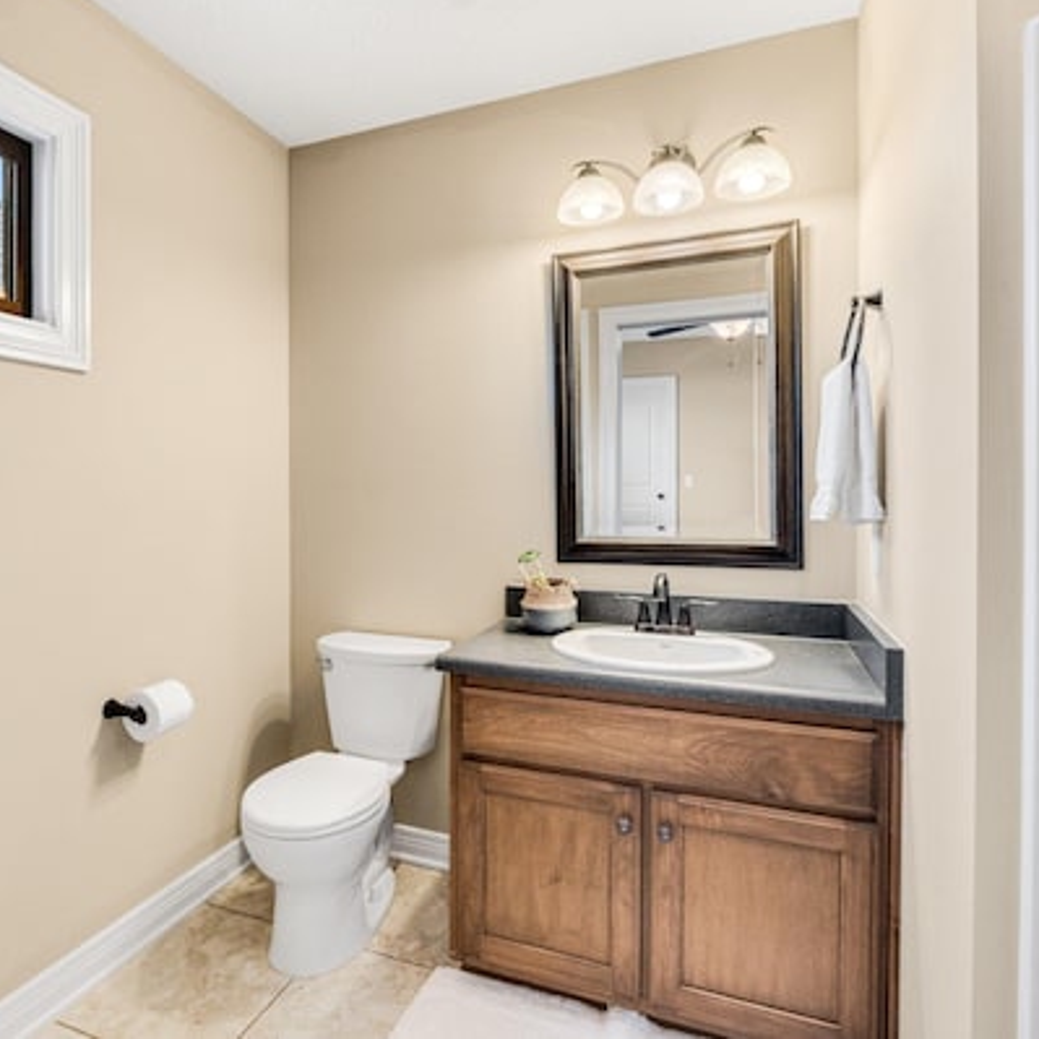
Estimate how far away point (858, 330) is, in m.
1.617
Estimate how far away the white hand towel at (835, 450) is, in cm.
158.3
